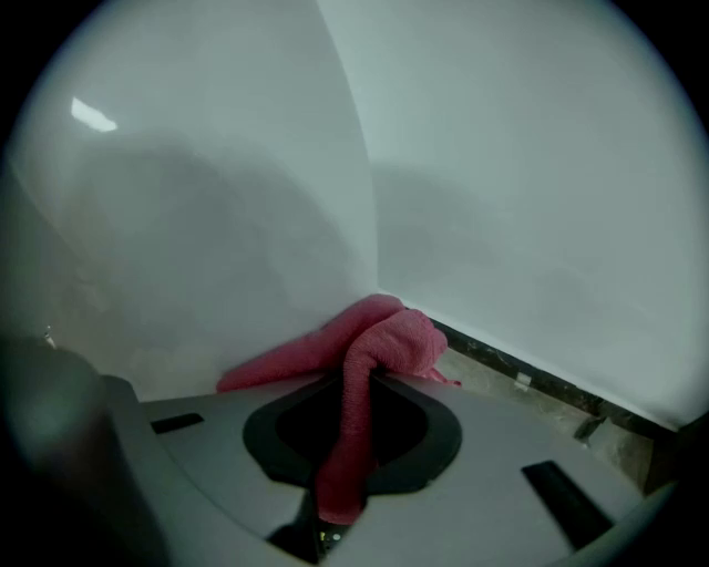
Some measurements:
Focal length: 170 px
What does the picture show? A wide-angle view shows a pink cloth draped over a dark gripper part, with plain pale surfaces behind it.
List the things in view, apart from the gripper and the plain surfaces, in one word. Cloth
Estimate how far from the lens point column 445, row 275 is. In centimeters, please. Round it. The camera is 28 centimetres from point column 445, row 275.
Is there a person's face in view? No, there is no face in view.
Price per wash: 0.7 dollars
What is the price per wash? The price per wash is 0.7 dollars.
